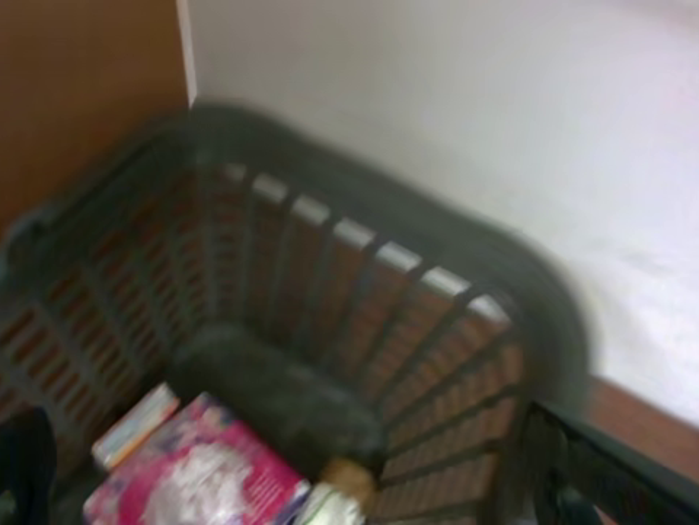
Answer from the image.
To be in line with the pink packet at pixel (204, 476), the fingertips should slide 2.7 in left.
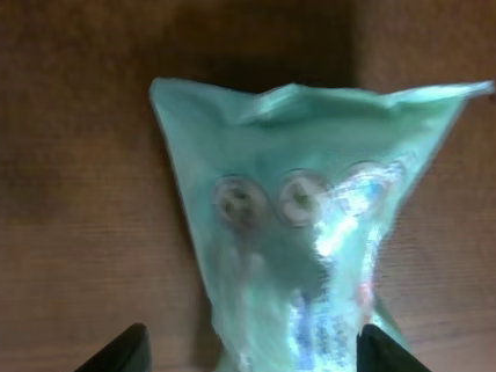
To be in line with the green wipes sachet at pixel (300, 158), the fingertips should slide 0.5 in right.
